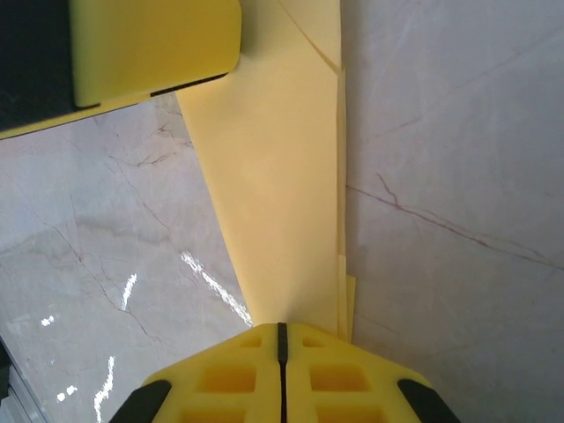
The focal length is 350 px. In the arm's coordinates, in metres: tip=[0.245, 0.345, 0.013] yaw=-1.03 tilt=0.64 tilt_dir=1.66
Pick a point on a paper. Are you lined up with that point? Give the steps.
Paper: pixel (265, 123)
Where the gripper would land if lowered straight down: (290, 337)
Offset right in the picture ~ -0.003 m
Offset up in the picture ~ 0.058 m
Picture right, in the arm's axes = (cos(yaw), sin(yaw)) = (cos(-1.03), sin(-1.03)) = (0.515, -0.857)
Picture up, in the arm's axes = (-sin(yaw), cos(yaw)) = (0.857, 0.515)
Move = offset right * picture right + offset up * picture up = -0.003 * (0.515, -0.857) + 0.058 * (0.857, 0.515) = (0.048, 0.032) m
Target = tip + move = (0.245, 0.345) + (0.048, 0.032) = (0.293, 0.377) m
Distance to move = sqrt(0.048**2 + 0.032**2) = 0.058 m
Lined up (within 0.02 m)? 0.058 >= 0.02, so no
